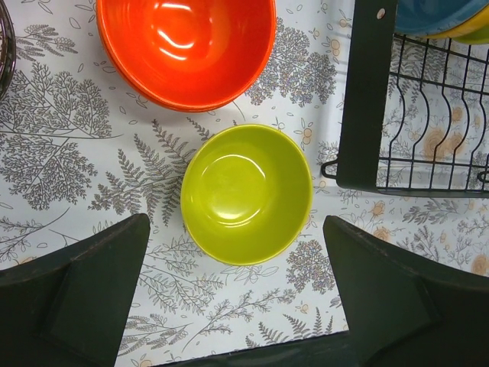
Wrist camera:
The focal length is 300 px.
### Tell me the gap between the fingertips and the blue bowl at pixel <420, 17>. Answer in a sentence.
Distance is 0.263 metres.

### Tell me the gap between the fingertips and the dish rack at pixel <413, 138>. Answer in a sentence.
Distance is 0.315 metres.

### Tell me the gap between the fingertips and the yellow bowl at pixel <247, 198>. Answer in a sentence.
Distance is 0.131 metres.

